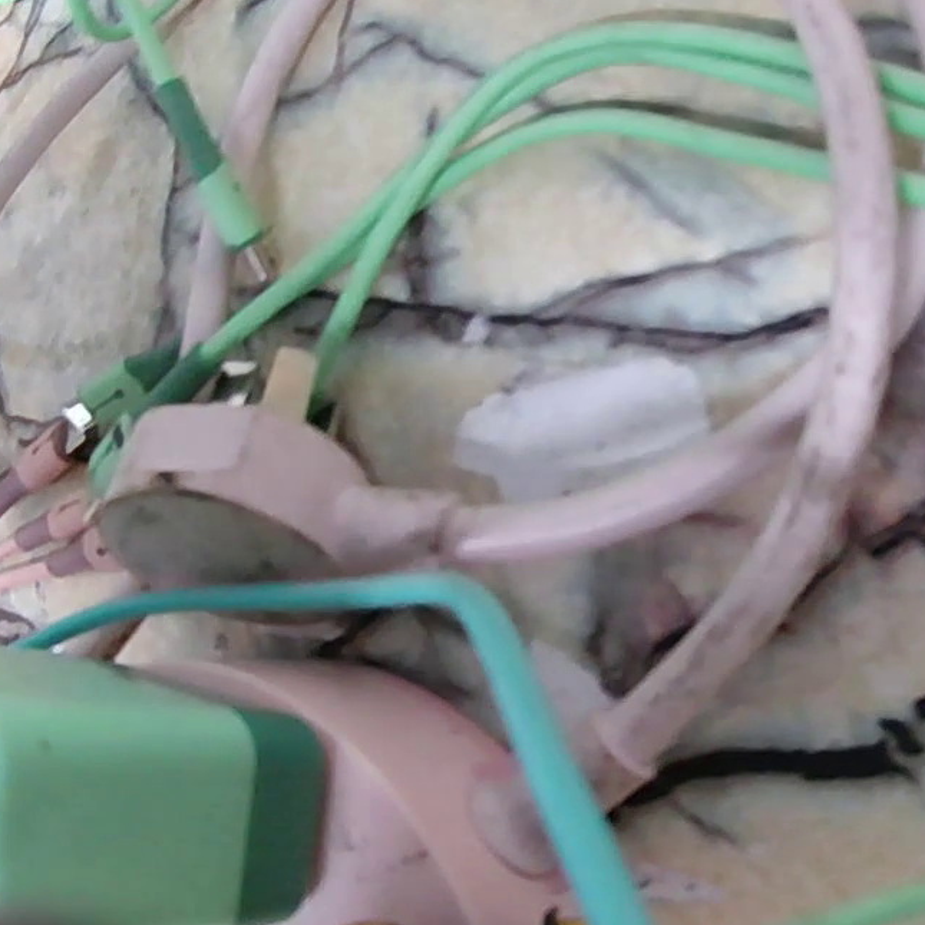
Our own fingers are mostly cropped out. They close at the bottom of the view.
- planar gripper move to the pink socket at (402, 799) (cm; count right and up as positive): [-1.1, 0.0]
- approach-axis distance from fingertips to the pink socket at (402, 799) (cm): 1.2
